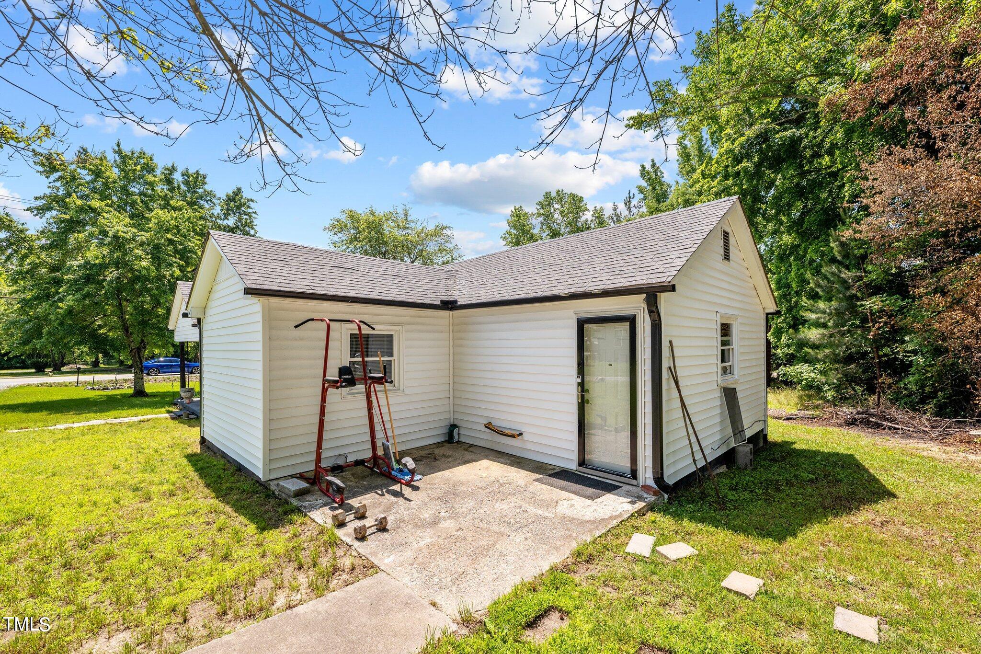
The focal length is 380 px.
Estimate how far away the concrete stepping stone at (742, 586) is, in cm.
296.3
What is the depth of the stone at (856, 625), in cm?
252.9
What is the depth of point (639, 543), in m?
3.526
